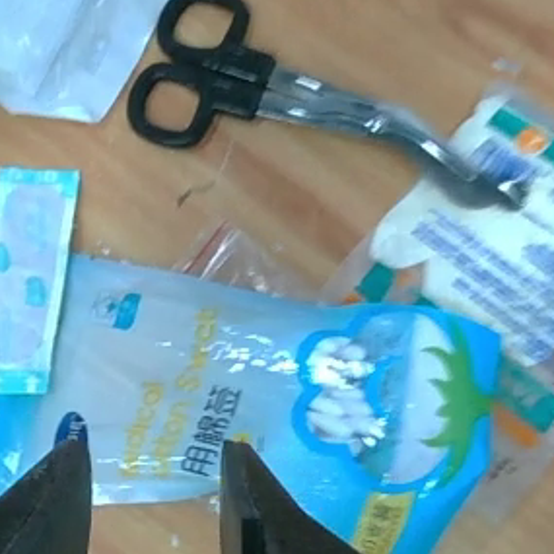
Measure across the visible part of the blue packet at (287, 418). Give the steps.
Physical size ≈ 14.3 cm
Edge pixels: (53, 372), (488, 458)
Size in pixels = √((488 - 53)² + (458 - 372)²) = 443 px
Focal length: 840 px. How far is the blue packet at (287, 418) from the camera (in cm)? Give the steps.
Distance from the camera = focal length × physical size / size in pixels = 840 × 14.3 / 443 = 27.1 cm
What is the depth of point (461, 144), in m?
0.29
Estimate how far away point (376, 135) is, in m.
0.29
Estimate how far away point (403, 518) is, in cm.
25.1
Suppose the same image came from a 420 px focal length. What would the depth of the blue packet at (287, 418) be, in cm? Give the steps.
Distance from the camera = focal length × physical size / size in pixels = 420 × 14.3 / 443 = 13.6 cm
